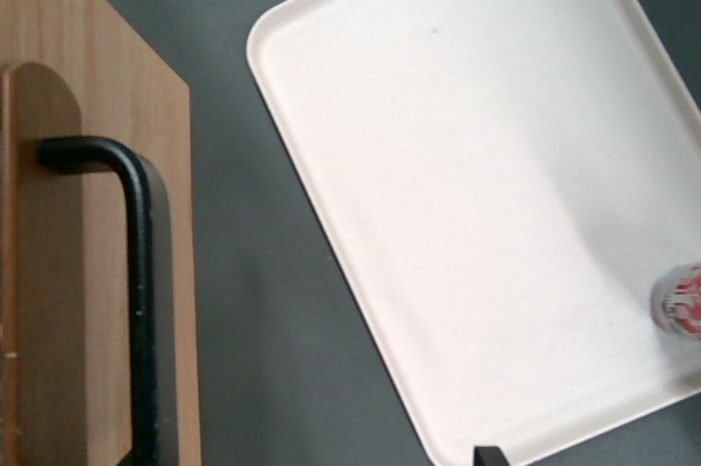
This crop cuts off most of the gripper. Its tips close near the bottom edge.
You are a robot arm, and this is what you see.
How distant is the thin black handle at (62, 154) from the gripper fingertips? About 112 millimeters straight-line.
